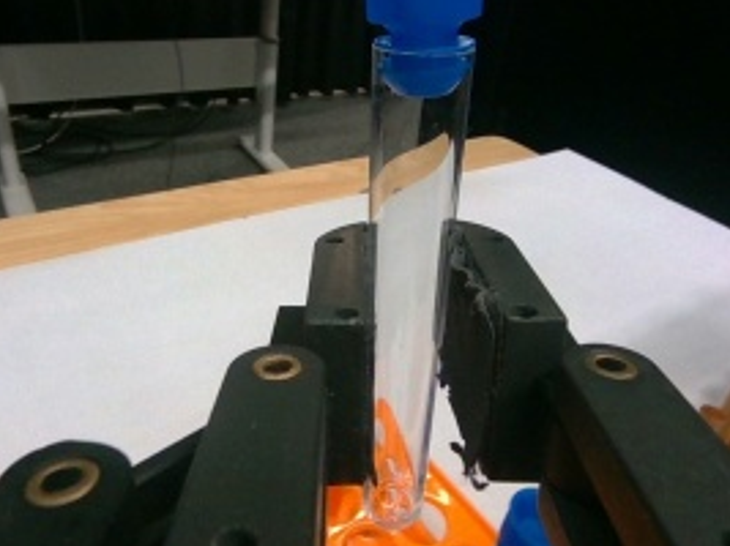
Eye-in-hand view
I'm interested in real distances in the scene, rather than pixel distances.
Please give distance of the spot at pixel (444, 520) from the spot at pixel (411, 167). Best guess: 0.169 m.
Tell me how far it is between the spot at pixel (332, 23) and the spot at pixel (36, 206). Roughly 1.379 m.
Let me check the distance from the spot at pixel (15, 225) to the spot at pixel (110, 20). My estimate is 1.644 m.
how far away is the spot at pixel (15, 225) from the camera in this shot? 0.435 m, roughly.
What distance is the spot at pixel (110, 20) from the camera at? The depth is 1.798 m.
